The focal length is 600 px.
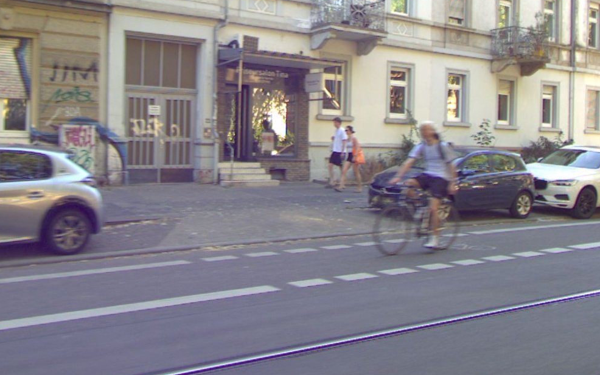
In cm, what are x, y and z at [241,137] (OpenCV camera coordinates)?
(-171, -140, 1722)

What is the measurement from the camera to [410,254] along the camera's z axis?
8.77 m

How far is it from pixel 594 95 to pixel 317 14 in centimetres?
1591

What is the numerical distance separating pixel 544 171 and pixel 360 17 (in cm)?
690

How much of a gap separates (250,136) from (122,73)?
19.8ft

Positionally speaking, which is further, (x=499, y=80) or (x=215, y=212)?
(x=499, y=80)

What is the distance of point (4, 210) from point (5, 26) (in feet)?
23.4

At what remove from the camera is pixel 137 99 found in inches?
594

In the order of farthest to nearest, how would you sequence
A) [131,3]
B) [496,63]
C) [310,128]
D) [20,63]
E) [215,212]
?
[496,63]
[310,128]
[131,3]
[20,63]
[215,212]

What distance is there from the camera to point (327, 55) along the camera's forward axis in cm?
1678

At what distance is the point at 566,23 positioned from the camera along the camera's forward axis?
26799 millimetres

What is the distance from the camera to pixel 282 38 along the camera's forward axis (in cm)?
1770

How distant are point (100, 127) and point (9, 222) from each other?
7251 mm

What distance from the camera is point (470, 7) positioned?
22881mm

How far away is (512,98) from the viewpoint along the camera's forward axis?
24.7 m

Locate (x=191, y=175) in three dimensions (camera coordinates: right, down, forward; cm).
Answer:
(-295, -31, 1606)

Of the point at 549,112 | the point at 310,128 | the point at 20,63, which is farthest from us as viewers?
the point at 549,112

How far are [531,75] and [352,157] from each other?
12.7 meters

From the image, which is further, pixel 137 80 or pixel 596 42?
pixel 596 42

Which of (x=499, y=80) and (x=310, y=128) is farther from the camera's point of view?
(x=499, y=80)

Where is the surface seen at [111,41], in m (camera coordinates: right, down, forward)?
(-4.66, -3.47, 14.16)

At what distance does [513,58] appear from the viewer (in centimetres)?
2461

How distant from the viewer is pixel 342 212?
1225cm
